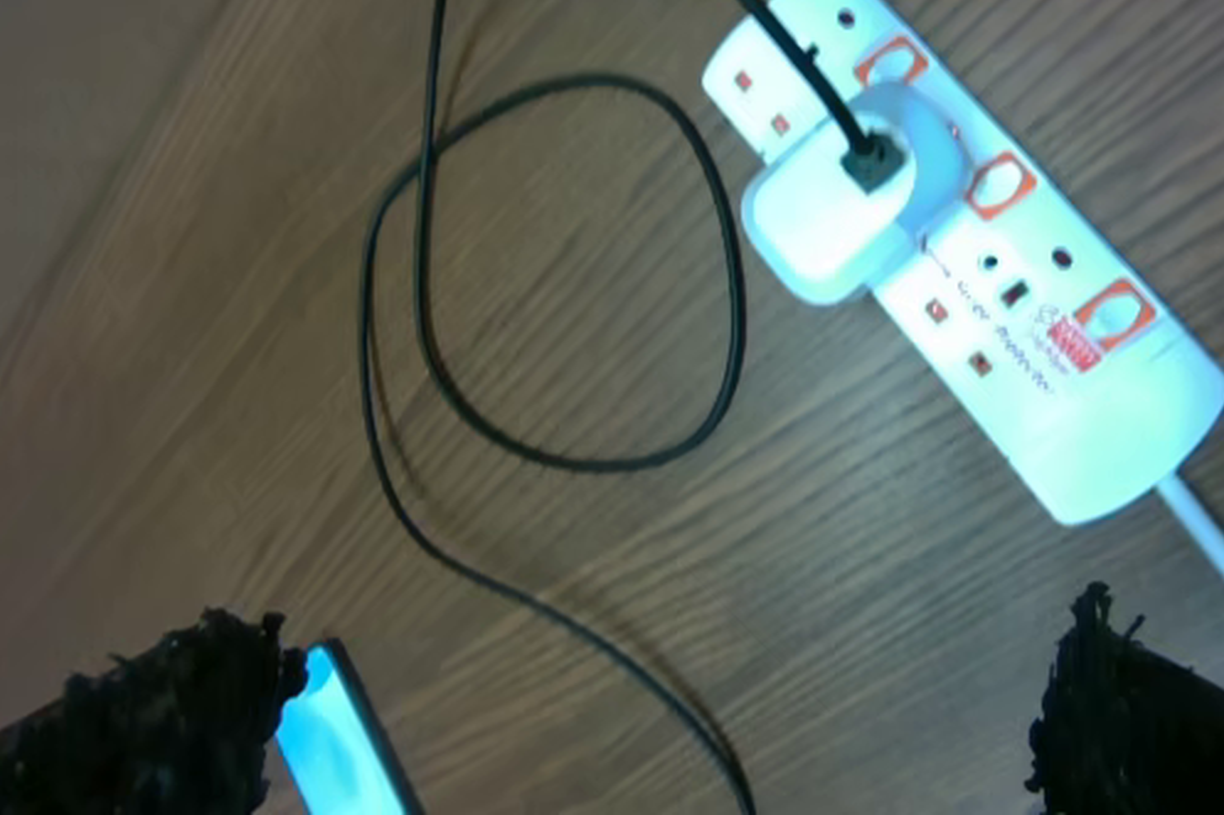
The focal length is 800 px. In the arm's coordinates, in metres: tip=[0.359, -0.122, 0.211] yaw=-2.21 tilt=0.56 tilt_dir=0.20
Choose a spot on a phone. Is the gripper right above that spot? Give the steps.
Phone: pixel (341, 757)
Going straight down, the gripper lands at: (923, 428)
Error right in the image ≈ -0.296 m
Error up in the image ≈ -0.200 m
Image right, in the arm's axes = (cos(yaw), sin(yaw)) = (cos(-2.21), sin(-2.21)) = (-0.597, -0.803)
Image up, in the arm's axes = (-sin(yaw), cos(yaw)) = (0.803, -0.597)
Move = error right × image right + error up × image up = -0.296 × (-0.597, -0.803) + (-0.200) × (0.803, -0.597) = (0.016, 0.357) m
Goal = tip + move = (0.359, -0.122) + (0.016, 0.357) = (0.375, 0.235) m
Length of the move = √(0.016² + 0.357²) = 0.357 m
Lined up (within 0.02 m)? 0.357 ≥ 0.02, so no
